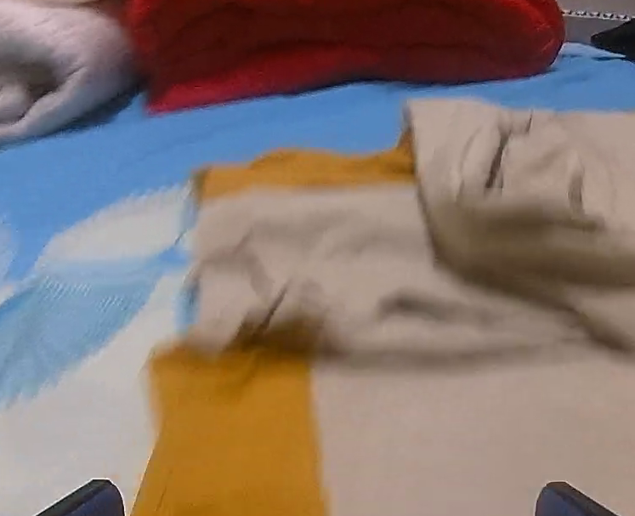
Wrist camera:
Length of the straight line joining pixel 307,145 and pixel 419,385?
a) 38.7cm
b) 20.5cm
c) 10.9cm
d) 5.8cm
a) 38.7cm
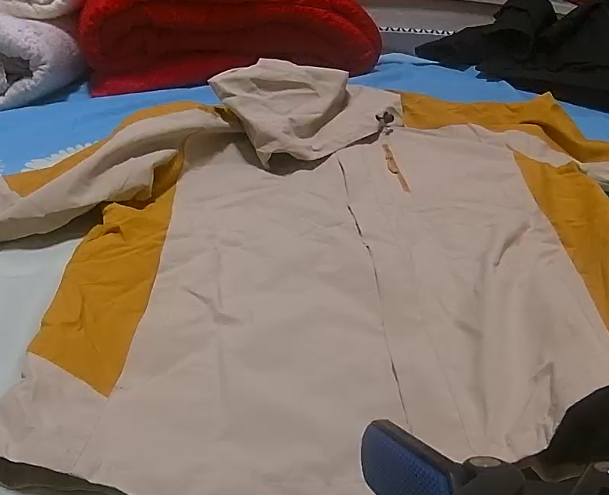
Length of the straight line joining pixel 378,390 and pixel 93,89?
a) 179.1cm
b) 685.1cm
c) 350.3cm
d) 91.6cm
d) 91.6cm
